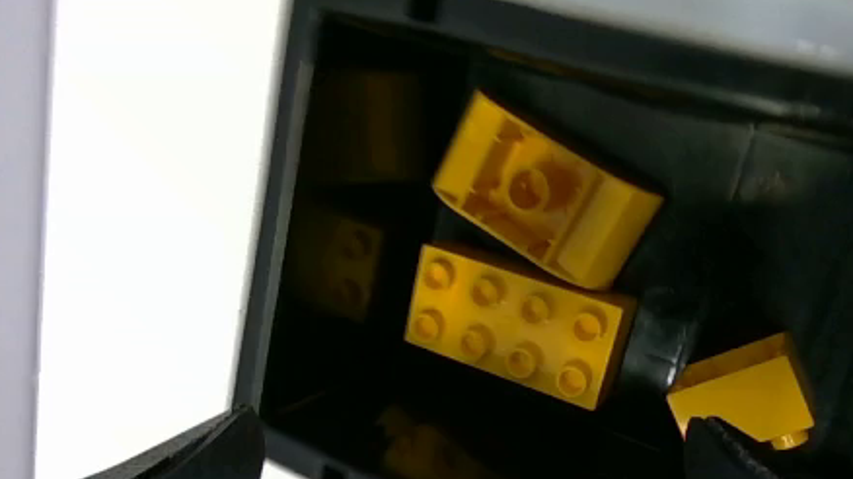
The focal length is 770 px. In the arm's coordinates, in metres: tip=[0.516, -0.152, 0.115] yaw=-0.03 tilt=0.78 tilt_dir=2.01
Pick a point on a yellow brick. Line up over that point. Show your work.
Yellow brick: at (540, 333)
Spot straight below the gripper: (588, 353)
Offset right in the image ~ -0.014 m
Offset up in the image ~ 0.005 m
Image right, in the arm's axes = (cos(yaw), sin(yaw)) = (cos(-0.03), sin(-0.03)) = (1.000, -0.030)
Image up, in the arm's axes = (-sin(yaw), cos(yaw)) = (0.030, 1.000)
Move = offset right * image right + offset up * image up = -0.014 * (1.000, -0.030) + 0.005 * (0.030, 1.000) = (-0.014, 0.005) m
New position = tip + move = (0.516, -0.152) + (-0.014, 0.005) = (0.502, -0.147) m
Length of the move = sqrt((-0.014)**2 + 0.005**2) = 0.015 m
Already lined up (within 0.02 m)? 0.015 < 0.02, so yes
